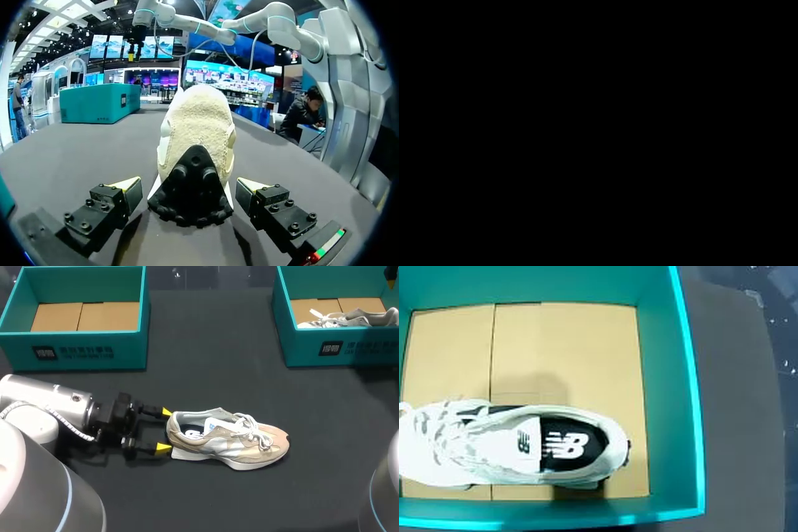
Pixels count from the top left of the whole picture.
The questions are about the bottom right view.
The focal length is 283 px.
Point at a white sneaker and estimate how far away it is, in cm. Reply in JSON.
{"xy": [502, 445], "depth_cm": 26.7}
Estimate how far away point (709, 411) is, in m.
0.41
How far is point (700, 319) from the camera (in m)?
0.42
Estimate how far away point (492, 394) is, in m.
0.36
